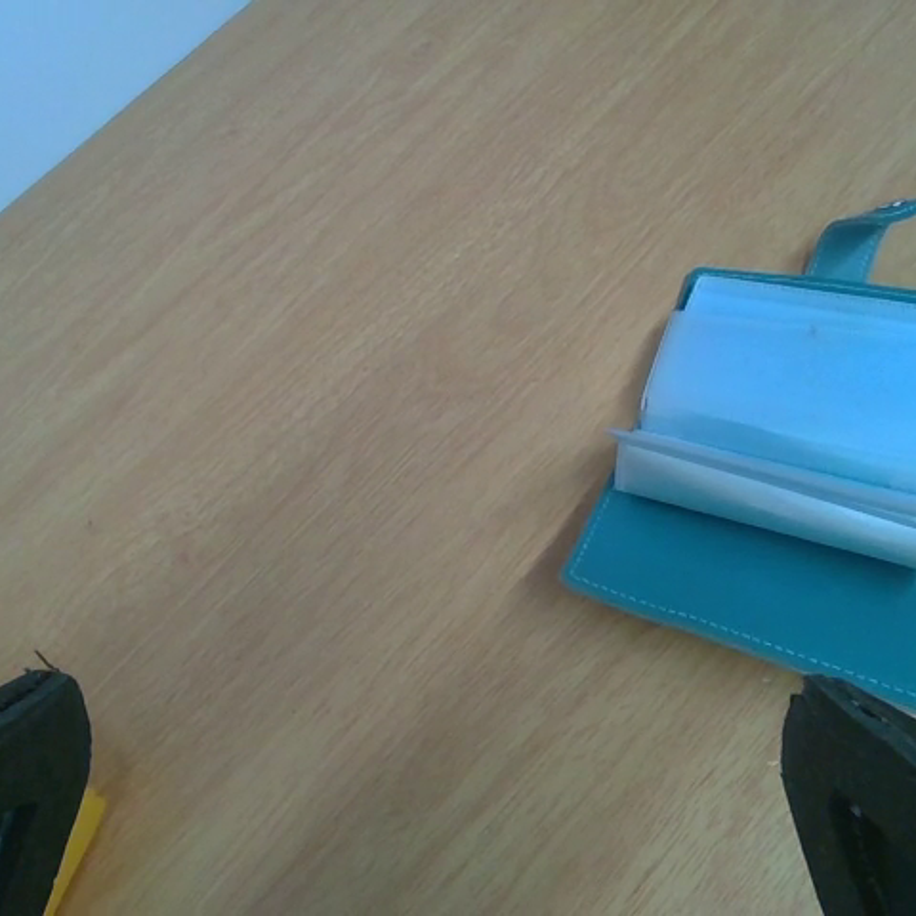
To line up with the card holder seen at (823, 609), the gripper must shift right.
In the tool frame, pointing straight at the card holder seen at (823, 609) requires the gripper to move down.
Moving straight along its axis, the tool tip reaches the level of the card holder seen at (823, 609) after 10 cm.
